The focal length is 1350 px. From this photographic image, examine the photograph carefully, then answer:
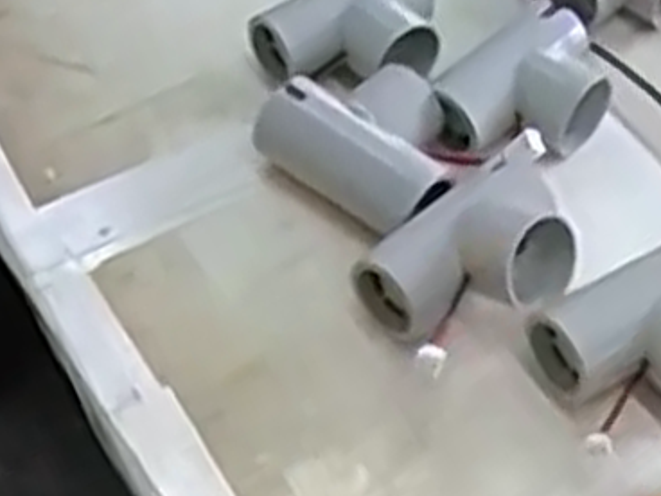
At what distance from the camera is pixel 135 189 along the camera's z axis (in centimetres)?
52.5

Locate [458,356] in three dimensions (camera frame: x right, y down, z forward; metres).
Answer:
(0.045, 0.038, 0.470)

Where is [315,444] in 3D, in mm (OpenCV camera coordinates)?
(-5, 65, 448)

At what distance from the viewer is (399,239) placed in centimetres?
47.3

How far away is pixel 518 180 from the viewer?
0.49 m

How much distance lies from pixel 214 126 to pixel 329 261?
86mm

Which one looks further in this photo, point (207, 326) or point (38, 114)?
point (38, 114)

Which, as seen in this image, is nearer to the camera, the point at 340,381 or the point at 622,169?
the point at 340,381

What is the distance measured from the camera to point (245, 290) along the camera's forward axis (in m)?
0.49

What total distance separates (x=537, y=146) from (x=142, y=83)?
17.0 cm

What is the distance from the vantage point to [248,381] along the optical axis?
0.46 m

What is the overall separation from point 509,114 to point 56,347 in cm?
19.2

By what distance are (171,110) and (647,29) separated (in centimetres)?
21.3

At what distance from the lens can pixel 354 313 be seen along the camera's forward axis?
482 millimetres

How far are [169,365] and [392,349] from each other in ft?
0.26

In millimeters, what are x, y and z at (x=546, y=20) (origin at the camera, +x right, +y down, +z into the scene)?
(88, -93, 546)

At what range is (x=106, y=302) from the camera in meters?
0.49

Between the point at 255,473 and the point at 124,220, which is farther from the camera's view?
the point at 124,220

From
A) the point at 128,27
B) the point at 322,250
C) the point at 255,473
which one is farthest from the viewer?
the point at 128,27

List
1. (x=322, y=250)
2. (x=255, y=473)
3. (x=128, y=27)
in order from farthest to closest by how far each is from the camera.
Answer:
(x=128, y=27) → (x=322, y=250) → (x=255, y=473)

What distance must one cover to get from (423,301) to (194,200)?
11.1cm

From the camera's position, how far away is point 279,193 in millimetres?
521

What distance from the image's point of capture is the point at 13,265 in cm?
50.2
